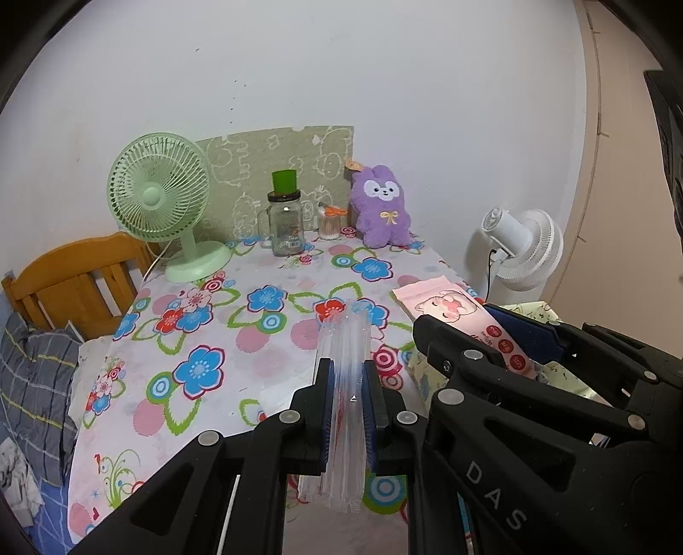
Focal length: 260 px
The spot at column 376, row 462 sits 6.2cm from the camera.
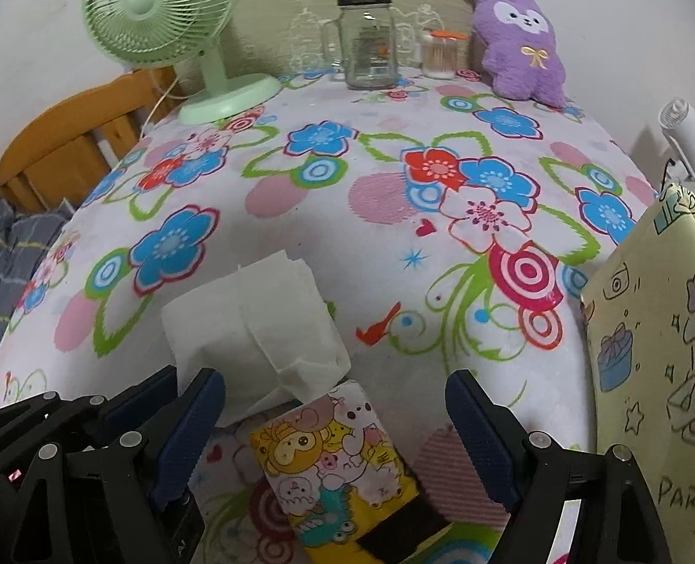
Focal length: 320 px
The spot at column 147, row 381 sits 12.0cm from the camera.
